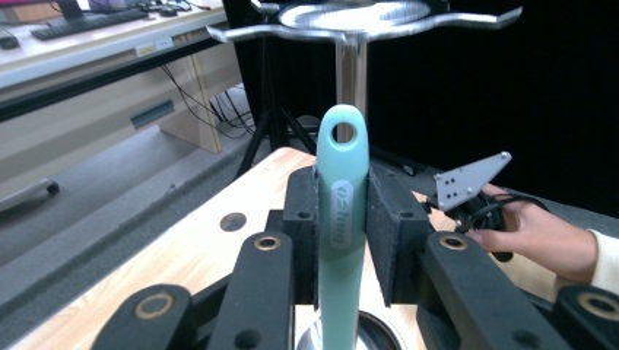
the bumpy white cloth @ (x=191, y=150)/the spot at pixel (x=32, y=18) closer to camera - not in frame
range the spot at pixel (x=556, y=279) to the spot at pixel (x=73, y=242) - 1613 mm
